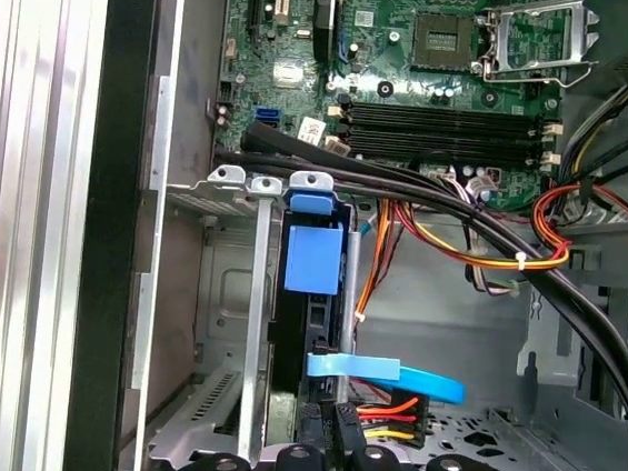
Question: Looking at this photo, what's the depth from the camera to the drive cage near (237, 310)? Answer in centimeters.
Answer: 32.7

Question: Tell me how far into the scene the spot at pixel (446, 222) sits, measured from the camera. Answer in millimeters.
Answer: 330

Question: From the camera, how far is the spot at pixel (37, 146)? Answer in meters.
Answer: 0.339

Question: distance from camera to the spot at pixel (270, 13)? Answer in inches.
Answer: 12.5

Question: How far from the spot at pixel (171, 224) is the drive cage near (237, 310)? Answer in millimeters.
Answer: 102

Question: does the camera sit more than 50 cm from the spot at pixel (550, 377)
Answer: Nope

